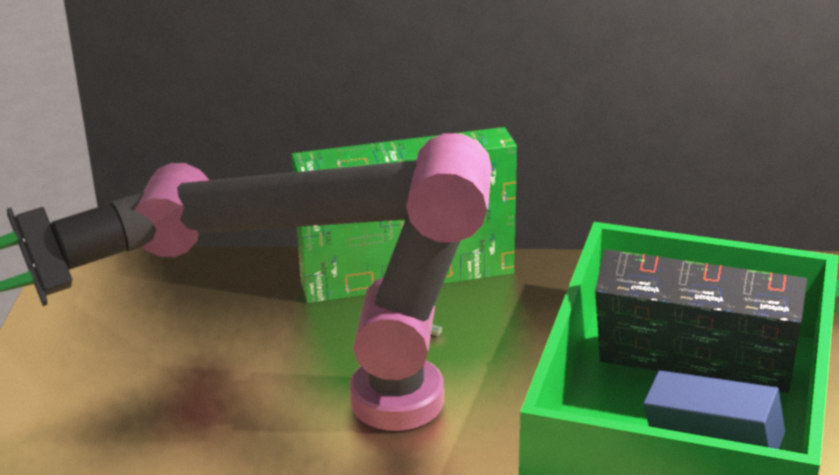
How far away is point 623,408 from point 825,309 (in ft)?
0.84

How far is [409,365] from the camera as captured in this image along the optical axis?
150.9 cm

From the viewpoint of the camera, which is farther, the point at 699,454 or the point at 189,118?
the point at 189,118

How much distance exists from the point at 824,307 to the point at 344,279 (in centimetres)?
61.1

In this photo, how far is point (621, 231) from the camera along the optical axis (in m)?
1.69

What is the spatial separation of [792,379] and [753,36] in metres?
0.62

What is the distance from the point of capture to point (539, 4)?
78.87 inches

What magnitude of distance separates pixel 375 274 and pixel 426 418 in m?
0.29

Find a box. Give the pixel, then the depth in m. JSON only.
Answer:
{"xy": [699, 319], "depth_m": 1.510}

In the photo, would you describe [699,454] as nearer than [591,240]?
Yes

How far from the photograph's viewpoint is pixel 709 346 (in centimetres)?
155.4

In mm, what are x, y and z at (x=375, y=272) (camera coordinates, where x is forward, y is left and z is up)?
(1781, 58, -47)

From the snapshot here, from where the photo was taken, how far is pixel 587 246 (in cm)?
166.2

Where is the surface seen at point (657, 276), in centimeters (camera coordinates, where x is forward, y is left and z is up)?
(151.8, -26.9, -4.4)

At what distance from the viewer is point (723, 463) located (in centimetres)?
134.3

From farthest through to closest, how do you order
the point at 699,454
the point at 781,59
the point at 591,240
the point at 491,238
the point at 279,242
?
the point at 279,242 → the point at 781,59 → the point at 491,238 → the point at 591,240 → the point at 699,454

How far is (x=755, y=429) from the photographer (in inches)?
53.56

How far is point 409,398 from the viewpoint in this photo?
1.55 metres
